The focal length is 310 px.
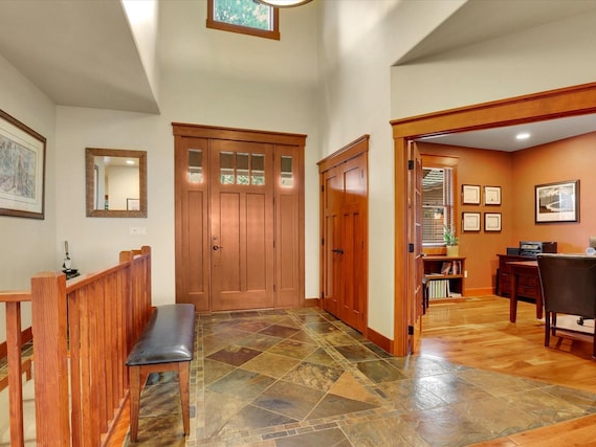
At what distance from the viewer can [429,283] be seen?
208 inches

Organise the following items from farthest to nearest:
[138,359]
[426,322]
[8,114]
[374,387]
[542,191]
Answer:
[542,191]
[426,322]
[8,114]
[374,387]
[138,359]

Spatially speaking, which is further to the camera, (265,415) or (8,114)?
(8,114)

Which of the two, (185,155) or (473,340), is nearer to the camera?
(473,340)

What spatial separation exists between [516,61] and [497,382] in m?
2.55

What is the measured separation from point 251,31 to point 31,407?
514cm

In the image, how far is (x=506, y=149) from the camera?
19.3ft

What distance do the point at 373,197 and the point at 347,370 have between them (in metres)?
1.71

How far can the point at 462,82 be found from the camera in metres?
2.73

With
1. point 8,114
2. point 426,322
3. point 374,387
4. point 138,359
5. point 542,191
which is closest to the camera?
point 138,359

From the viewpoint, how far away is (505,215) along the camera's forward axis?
6035 mm

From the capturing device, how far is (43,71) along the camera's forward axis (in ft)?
9.98

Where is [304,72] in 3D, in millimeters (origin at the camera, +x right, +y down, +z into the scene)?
(94, -2342, 4832)

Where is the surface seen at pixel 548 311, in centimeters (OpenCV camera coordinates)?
(253, 89, 321)

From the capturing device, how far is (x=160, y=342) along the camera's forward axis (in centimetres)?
190

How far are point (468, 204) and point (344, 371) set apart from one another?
4.42m

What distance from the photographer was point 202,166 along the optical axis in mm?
4380

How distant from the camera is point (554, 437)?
1.88 m

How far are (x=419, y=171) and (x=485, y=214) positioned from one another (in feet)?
10.7

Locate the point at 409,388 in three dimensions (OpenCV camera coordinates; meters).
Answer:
(0.85, 1.27, 2.40)

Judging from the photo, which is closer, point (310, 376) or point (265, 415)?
point (265, 415)

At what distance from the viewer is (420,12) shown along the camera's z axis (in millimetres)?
2603

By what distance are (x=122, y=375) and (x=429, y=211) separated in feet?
17.1
